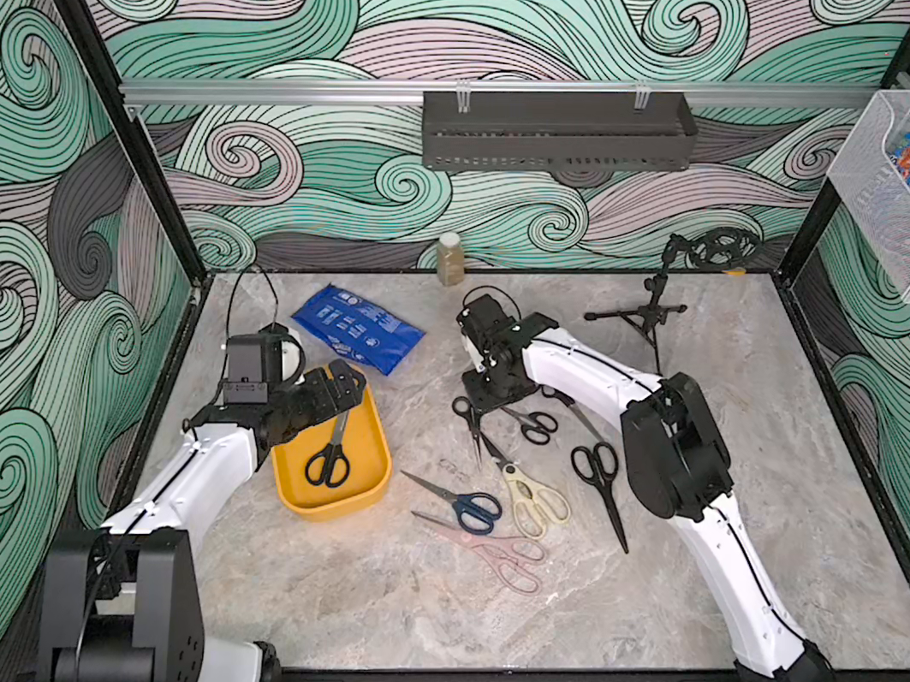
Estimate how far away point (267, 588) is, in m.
0.850
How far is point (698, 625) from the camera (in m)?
0.817
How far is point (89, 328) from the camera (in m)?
0.933
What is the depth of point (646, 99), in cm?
95.5
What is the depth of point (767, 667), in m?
0.641
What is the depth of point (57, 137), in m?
0.866
